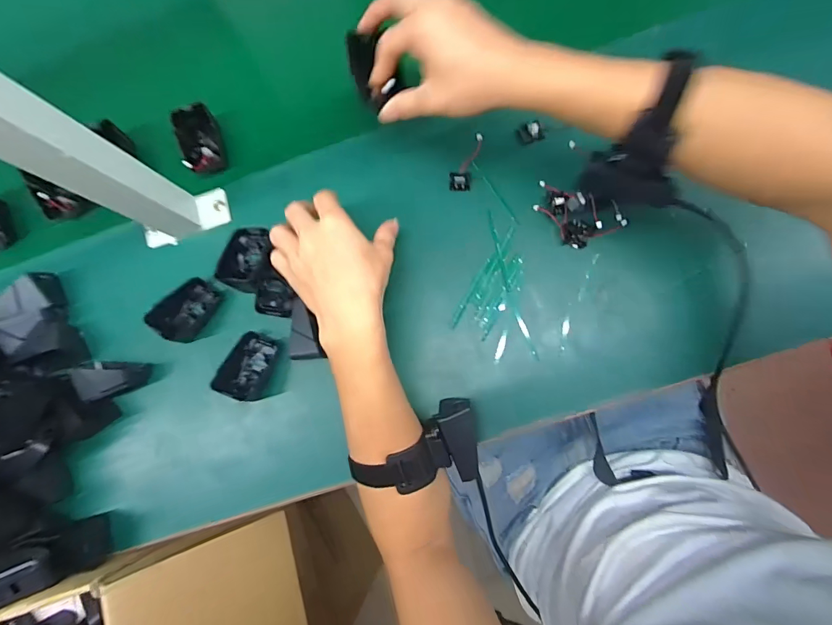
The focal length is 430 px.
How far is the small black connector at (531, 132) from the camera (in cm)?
45.8
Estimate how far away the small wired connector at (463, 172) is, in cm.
46.3
